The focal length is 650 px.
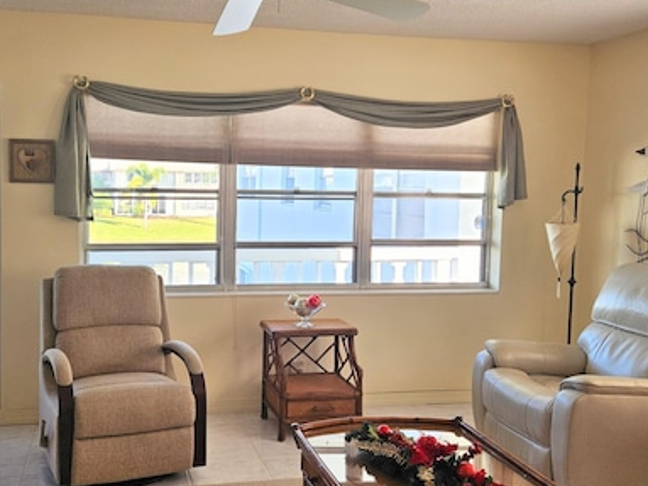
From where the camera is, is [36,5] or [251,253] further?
[251,253]

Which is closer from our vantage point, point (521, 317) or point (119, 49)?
point (119, 49)

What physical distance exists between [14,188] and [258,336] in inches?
70.0

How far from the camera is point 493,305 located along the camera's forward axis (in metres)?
4.75

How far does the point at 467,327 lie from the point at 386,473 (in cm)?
251

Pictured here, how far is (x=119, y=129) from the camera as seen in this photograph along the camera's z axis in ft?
12.8

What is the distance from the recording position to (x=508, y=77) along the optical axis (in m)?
4.64

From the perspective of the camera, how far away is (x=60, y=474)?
2.90 metres

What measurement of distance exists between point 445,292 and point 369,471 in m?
2.45

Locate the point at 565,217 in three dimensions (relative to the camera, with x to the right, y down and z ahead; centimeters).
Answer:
(170, -19, 485)

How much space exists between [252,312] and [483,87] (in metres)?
2.20

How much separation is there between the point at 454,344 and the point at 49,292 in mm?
2727

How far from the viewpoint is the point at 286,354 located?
422cm

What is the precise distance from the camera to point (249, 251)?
4.32m

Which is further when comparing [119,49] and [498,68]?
[498,68]

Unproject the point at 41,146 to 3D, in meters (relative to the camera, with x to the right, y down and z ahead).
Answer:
(-1.70, -0.58, 3.74)

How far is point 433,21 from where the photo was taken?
4000mm

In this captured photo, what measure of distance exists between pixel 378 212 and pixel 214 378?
157cm

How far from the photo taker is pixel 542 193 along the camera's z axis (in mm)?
4806

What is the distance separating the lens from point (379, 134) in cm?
442

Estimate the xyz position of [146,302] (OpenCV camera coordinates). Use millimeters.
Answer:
(-999, 332, 3588)
